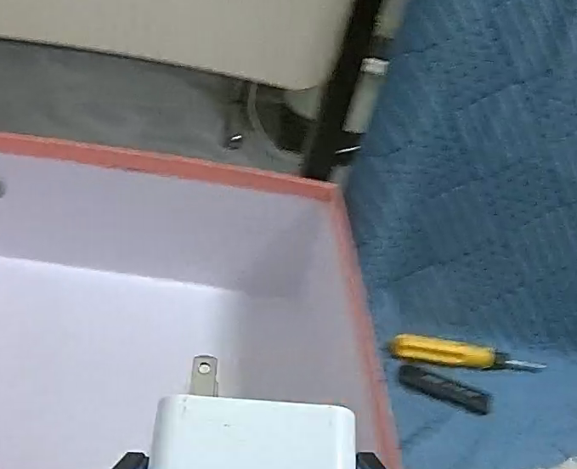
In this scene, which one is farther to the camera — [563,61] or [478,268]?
[478,268]

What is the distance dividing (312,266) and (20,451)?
0.268m

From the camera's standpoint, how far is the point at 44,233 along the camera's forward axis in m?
0.520

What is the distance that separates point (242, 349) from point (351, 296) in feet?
0.428

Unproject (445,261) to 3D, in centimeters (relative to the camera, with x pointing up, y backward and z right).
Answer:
(-2.2, -57.1, 14.2)

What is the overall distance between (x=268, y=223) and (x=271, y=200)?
0.069 ft

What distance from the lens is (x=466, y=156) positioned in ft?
1.695

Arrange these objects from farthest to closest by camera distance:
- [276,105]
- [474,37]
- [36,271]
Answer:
1. [276,105]
2. [36,271]
3. [474,37]

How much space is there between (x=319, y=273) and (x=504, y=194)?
180mm

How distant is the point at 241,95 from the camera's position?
1926 mm

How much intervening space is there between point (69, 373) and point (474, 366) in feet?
1.183

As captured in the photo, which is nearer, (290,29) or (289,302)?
(290,29)

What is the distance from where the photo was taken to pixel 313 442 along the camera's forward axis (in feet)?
0.435

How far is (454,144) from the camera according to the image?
1.673 feet

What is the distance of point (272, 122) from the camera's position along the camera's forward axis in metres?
1.832

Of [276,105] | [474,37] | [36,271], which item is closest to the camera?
[474,37]

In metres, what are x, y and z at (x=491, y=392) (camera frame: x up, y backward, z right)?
(-0.140, -0.557, 0.188)

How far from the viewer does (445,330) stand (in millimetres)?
597

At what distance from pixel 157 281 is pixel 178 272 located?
21 millimetres

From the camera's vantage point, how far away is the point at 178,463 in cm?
12.7

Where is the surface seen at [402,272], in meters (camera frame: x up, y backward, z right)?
(-0.033, -0.575, 0.103)

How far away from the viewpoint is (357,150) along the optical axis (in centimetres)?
51.7

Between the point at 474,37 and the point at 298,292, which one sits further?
the point at 298,292
